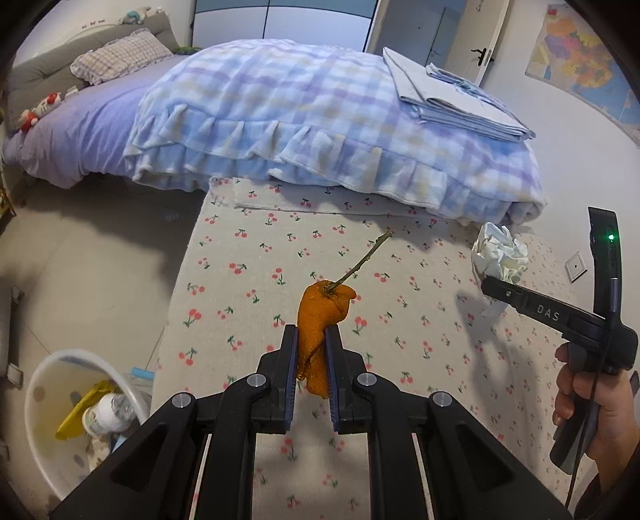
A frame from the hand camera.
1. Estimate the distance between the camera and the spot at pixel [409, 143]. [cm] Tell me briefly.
25.6 cm from the camera.
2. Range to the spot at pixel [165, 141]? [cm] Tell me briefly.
It's about 27.5 cm away.
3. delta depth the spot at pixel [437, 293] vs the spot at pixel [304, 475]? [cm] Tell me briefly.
I'd say 12.8 cm.
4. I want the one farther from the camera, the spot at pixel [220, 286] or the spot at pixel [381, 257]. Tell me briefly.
My answer is the spot at pixel [381, 257].
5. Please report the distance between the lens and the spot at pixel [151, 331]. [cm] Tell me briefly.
46.8 cm from the camera.
